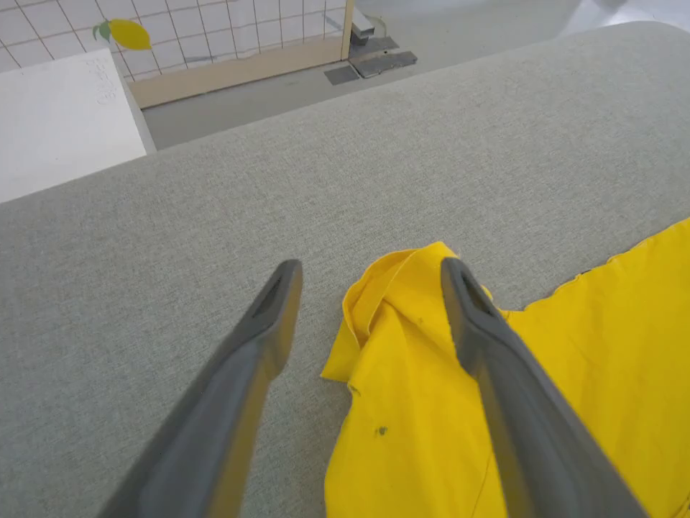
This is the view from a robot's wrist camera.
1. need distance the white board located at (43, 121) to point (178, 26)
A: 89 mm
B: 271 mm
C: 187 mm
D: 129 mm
B: 271 mm
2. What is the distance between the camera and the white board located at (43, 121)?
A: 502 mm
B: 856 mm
A: 502 mm
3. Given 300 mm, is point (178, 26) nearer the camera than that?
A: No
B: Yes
A: No
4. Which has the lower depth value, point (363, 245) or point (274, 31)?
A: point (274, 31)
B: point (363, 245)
B: point (363, 245)
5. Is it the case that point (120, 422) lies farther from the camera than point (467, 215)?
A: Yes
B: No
B: No
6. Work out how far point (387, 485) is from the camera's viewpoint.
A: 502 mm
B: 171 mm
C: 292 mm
B: 171 mm
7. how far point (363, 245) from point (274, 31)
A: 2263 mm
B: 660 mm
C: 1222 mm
B: 660 mm
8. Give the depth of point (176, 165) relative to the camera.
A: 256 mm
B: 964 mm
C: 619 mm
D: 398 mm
A: 256 mm
